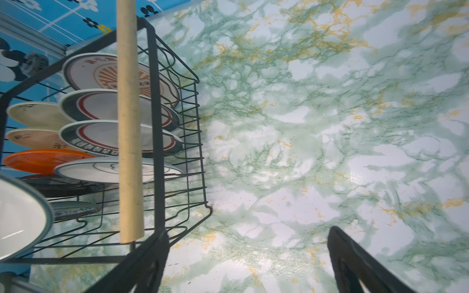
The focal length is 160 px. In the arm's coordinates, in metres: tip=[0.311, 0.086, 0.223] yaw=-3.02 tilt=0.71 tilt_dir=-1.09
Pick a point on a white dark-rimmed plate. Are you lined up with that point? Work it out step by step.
White dark-rimmed plate: pixel (83, 105)
Spot straight below the gripper: (279, 194)
Error right in the image: about -0.302 m
Error up in the image: about 0.140 m
Image right, in the arm's axes = (cos(yaw), sin(yaw)) = (cos(-3.02), sin(-3.02)) = (-0.993, -0.121)
Image up, in the arm's axes = (-sin(yaw), cos(yaw)) = (0.121, -0.993)
Move = error right * image right + error up * image up = -0.302 * (-0.993, -0.121) + 0.140 * (0.121, -0.993) = (0.317, -0.102) m
New position = tip + move = (0.311, 0.086) + (0.317, -0.102) = (0.628, -0.016) m
Distance to move = sqrt(0.317^2 + (-0.102)^2) = 0.333 m
Lined up (within 0.02 m)? 0.333 >= 0.02, so no
